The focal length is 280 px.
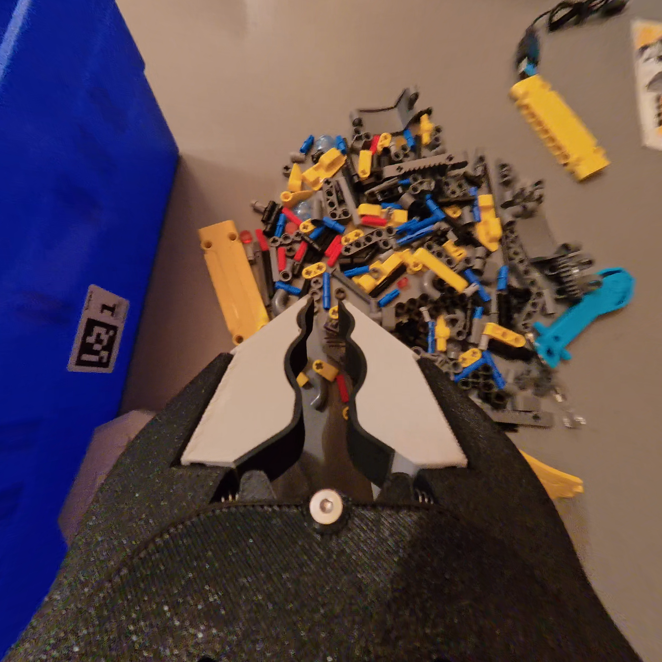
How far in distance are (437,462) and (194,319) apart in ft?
0.519

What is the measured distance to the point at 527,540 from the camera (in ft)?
0.168

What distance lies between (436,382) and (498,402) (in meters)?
0.095

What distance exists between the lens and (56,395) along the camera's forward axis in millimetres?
115

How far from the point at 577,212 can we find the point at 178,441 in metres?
0.272

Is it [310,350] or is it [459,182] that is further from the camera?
[459,182]

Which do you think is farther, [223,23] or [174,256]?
[223,23]

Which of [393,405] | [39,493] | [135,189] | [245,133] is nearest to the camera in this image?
[393,405]

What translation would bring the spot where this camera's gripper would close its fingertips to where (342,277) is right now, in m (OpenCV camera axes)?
(0.007, -0.019, 0.019)

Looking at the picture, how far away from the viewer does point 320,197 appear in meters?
0.187

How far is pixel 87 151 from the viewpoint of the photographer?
0.115m

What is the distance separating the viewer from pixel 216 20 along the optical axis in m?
0.219

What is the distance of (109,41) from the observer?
0.389 ft

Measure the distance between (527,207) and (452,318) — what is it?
3.76 inches

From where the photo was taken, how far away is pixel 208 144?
7.75 inches

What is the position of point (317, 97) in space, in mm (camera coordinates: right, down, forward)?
(-10, -176, 209)

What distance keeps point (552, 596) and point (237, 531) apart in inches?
1.99

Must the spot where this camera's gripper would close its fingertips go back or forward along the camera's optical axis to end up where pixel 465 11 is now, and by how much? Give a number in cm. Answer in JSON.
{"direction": "forward", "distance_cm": 7.9}

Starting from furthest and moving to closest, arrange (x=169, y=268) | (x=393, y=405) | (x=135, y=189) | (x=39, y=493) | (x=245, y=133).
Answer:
(x=245, y=133) > (x=169, y=268) > (x=135, y=189) > (x=39, y=493) > (x=393, y=405)

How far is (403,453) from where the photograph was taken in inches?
2.57

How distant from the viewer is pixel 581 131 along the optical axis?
0.662 ft

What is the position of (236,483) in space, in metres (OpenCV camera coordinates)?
(-0.021, 0.034, 0.062)

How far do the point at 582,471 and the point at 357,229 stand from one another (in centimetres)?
20.0

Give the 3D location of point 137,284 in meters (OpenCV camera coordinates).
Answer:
(-0.112, -0.027, 0.161)

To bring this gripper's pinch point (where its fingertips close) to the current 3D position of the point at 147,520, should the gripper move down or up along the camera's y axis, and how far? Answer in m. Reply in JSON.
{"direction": "down", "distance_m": 0.051}

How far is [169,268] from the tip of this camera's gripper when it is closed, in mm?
109
